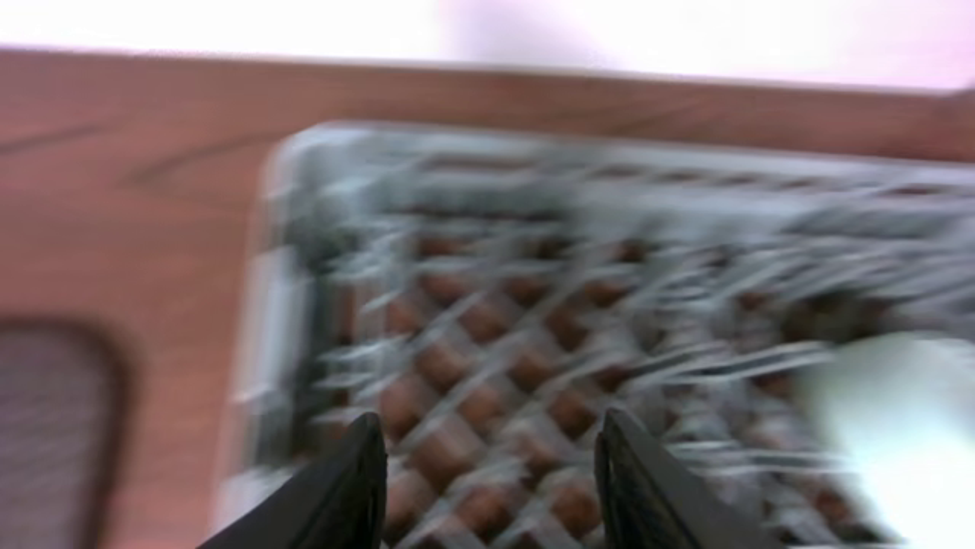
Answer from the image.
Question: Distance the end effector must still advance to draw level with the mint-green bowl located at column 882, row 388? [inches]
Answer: 4.7 in

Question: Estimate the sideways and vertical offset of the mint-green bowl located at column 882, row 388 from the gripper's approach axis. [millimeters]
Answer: 190 mm right, then 76 mm down

